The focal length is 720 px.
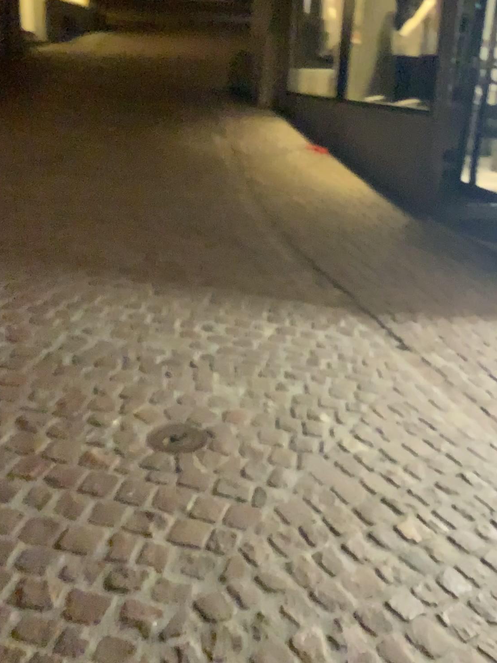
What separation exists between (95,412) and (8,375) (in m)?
0.38

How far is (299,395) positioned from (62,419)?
88cm

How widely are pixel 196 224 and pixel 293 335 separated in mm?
1594

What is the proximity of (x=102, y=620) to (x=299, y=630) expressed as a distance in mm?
448

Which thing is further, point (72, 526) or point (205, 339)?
point (205, 339)

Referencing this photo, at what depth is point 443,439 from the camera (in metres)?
2.57

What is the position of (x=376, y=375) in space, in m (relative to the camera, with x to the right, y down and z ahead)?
(0.53, 0.18, 2.97)

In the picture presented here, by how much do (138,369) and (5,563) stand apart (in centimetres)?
109

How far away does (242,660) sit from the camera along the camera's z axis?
1.55 metres

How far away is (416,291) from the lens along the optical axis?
12.9 feet

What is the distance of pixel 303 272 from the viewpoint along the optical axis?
4061 mm

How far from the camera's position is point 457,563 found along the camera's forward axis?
6.40 ft

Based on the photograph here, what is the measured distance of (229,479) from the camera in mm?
2155

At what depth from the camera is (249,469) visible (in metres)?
2.22

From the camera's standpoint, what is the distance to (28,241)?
386 cm

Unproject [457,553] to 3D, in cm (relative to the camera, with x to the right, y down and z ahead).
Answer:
(59, 62, 199)

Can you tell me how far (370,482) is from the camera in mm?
2250

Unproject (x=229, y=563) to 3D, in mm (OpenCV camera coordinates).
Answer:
(-48, 589, 1826)

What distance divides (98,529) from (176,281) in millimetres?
1932
